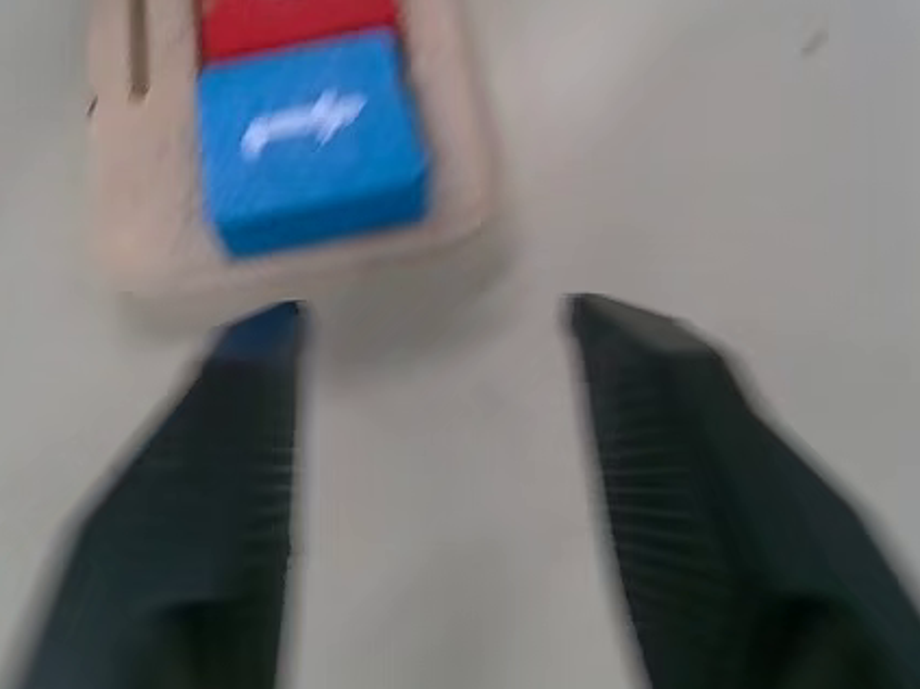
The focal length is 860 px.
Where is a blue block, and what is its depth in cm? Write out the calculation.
Position in the image: (312, 153)
Endpoints: (202, 166), (415, 122)
Apparent size = sqrt((415 - 202)^2 + (166 - 122)^2) = 217 px
Physical size ≈ 3.2 cm
Distance from the camera = focal length * physical size / apparent size = 860 * 3.2 / 217 = 12.7 cm
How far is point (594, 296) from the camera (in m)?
0.097
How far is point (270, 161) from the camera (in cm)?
12.6
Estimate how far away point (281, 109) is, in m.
0.130
